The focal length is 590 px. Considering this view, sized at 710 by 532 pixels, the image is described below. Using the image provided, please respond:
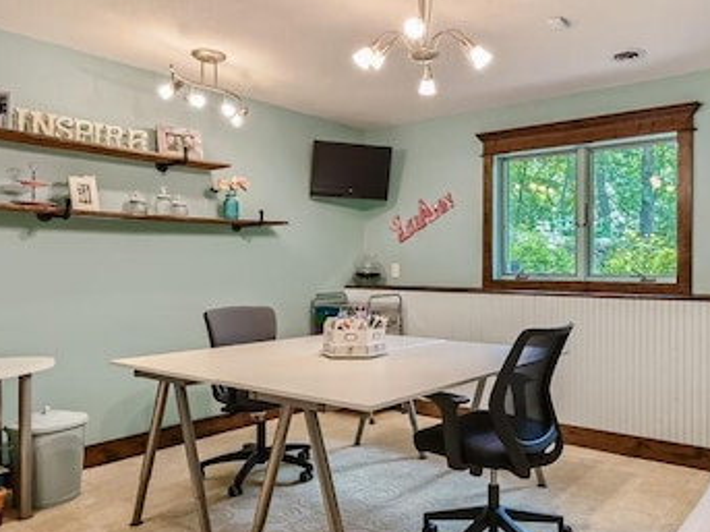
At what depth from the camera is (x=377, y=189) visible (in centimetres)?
525

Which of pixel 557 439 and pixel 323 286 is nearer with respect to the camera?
pixel 557 439

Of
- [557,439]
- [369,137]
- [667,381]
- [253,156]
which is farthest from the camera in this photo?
[369,137]

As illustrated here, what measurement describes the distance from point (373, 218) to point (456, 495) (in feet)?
9.78

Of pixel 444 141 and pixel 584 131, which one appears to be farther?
pixel 444 141

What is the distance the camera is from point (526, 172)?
14.9 ft

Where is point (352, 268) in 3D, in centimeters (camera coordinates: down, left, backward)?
(2, -2, -554)

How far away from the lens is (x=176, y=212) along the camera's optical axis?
4205mm

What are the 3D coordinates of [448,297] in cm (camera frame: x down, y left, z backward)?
(25, -76, -463)

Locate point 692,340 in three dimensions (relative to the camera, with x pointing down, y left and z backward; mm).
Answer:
(456, -2069, -3335)

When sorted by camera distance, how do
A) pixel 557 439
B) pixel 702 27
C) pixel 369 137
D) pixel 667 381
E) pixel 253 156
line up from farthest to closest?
pixel 369 137 → pixel 253 156 → pixel 667 381 → pixel 702 27 → pixel 557 439

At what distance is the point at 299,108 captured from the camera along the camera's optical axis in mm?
4980

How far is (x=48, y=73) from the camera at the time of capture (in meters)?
3.78

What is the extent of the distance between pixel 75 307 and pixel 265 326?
1.11 meters

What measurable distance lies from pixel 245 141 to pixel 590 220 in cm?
266

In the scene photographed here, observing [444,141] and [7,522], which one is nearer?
[7,522]

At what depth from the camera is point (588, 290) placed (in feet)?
13.2

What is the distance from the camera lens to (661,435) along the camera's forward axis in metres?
3.47

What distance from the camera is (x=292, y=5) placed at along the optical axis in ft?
9.77

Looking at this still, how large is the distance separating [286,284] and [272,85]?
5.09 feet

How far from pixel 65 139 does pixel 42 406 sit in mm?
1533

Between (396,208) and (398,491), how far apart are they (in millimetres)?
2776

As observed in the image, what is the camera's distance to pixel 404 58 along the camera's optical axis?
366 centimetres
